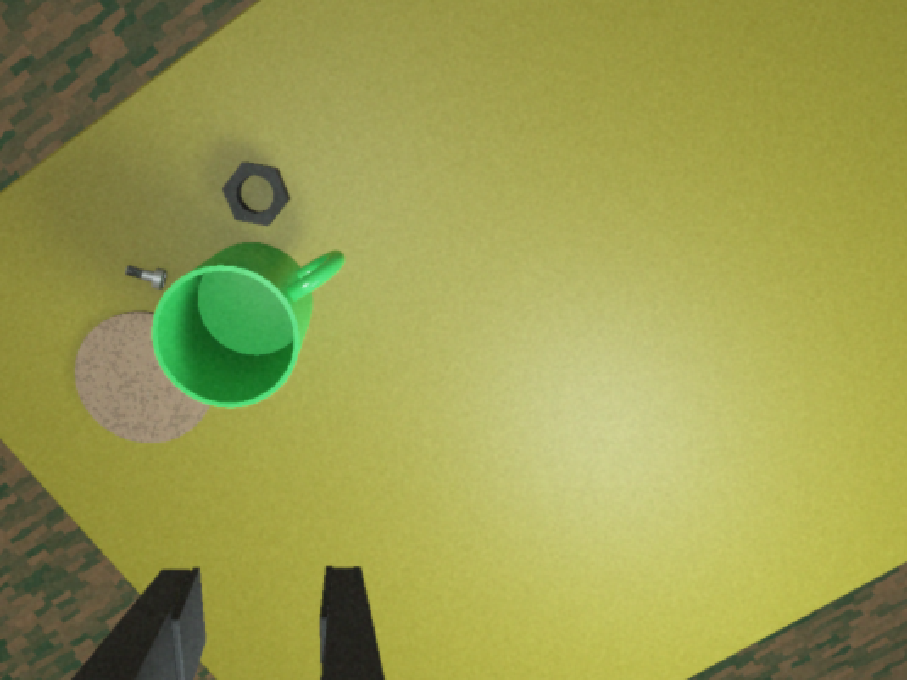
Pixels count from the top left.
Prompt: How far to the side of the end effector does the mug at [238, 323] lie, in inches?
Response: left: 3.0 in

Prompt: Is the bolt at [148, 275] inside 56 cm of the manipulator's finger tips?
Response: yes

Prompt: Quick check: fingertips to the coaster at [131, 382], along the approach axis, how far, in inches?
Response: 15.4 in

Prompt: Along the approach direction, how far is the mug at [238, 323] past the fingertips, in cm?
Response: 39.3 cm

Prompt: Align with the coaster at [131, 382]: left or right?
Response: left

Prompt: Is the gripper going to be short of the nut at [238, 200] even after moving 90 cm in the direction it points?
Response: no

